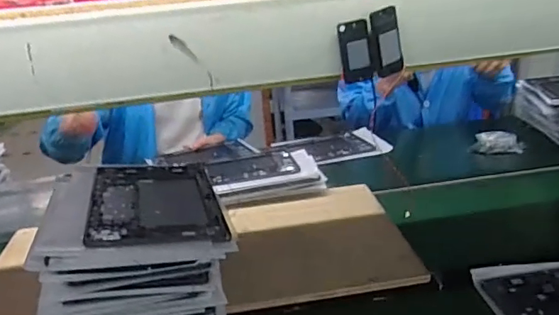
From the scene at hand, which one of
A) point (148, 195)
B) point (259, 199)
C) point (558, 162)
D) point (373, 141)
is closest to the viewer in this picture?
point (148, 195)

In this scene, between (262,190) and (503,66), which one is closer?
(262,190)

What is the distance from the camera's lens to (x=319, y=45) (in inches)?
11.82

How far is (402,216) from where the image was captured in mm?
992

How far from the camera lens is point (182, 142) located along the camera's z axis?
152.7cm

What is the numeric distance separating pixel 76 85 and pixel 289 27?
128 millimetres

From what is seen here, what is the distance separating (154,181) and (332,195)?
36.7cm

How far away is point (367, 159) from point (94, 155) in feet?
2.642

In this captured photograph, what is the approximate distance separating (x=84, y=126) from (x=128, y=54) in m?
0.903

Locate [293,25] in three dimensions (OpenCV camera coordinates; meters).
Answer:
(0.008, -0.078, 0.297)

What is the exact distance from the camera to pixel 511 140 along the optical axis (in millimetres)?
1180

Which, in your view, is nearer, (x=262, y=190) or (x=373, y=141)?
(x=262, y=190)

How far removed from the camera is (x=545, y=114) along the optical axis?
3.681ft

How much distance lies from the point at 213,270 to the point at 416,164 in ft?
3.131

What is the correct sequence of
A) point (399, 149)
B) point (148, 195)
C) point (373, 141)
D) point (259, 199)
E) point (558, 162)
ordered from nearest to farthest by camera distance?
point (148, 195), point (259, 199), point (558, 162), point (373, 141), point (399, 149)

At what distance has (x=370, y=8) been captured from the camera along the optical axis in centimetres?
29.2

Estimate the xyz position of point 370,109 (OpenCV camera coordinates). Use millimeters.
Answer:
(257, -135, 1422)

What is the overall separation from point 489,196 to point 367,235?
367 millimetres

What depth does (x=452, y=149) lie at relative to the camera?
1399 mm

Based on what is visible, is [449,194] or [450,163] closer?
[449,194]

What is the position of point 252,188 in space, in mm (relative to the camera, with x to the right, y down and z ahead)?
(-54, 62, 1004)

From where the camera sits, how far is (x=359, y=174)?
1186 mm

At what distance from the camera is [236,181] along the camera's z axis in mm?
1047
